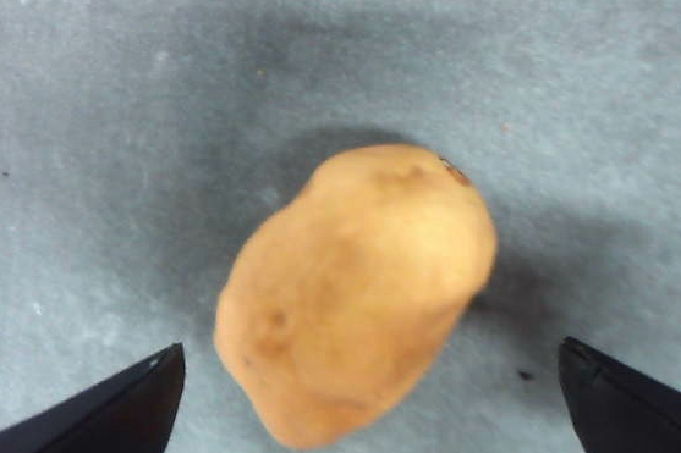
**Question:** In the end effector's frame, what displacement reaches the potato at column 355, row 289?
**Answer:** 0.2 inches to the left, then 0.5 inches up, then 0.4 inches forward

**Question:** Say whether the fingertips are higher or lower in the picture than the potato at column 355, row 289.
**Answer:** lower

